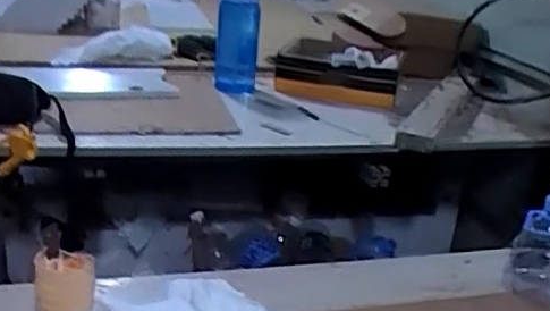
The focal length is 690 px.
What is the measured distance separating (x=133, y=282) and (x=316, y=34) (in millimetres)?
1761

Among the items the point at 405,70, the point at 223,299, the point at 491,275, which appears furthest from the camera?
the point at 405,70

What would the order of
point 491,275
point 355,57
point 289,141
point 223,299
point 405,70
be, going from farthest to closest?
point 405,70, point 355,57, point 289,141, point 491,275, point 223,299

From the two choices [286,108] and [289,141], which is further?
[286,108]

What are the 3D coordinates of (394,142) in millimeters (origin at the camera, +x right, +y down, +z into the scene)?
(253, -28, 1468)

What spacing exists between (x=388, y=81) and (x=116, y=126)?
0.656 meters

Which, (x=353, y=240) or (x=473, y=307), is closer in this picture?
(x=473, y=307)

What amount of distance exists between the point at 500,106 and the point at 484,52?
0.258 meters

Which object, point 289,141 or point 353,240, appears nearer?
point 289,141

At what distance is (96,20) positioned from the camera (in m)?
2.429

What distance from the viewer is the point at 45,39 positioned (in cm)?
225.3

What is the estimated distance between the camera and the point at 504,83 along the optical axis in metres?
1.985

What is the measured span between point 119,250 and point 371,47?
3.027ft

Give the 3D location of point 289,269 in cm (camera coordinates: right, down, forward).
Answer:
(2.0, 15.5, 93.1)

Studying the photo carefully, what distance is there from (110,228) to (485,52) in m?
1.119

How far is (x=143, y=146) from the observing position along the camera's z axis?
1.385m

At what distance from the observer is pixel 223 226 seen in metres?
1.849

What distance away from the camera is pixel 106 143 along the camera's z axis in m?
1.385

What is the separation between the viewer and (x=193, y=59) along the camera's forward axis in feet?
6.693

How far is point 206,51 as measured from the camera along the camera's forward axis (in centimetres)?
209.8

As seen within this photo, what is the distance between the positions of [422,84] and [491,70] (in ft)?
0.631

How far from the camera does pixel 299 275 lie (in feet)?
3.070

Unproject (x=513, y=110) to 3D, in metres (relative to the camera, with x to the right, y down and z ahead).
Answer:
(0.554, -0.104, 1.608)
